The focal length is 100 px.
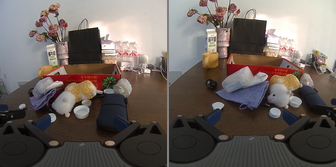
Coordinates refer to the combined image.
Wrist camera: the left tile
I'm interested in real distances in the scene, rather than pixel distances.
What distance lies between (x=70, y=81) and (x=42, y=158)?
346mm

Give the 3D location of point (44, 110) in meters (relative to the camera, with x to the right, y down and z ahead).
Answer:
(-0.125, 0.084, 0.279)

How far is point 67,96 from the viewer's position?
10.14 inches

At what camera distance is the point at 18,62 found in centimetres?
108.9

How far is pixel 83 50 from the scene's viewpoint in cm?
71.7

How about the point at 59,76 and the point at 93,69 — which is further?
the point at 93,69

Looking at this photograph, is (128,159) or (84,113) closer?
(128,159)

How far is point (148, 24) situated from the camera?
563 millimetres

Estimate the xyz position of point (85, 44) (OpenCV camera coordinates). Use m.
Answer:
(0.013, -0.304, 0.695)

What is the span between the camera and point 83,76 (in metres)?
0.356

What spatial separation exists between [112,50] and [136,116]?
1.720ft

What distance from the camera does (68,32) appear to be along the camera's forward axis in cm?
69.6

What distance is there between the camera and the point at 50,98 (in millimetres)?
291

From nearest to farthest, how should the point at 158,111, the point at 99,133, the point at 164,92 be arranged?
1. the point at 99,133
2. the point at 158,111
3. the point at 164,92

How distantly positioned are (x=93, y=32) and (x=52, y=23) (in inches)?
18.42

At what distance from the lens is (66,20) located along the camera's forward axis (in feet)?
2.443

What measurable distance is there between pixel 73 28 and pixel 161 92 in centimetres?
82.0
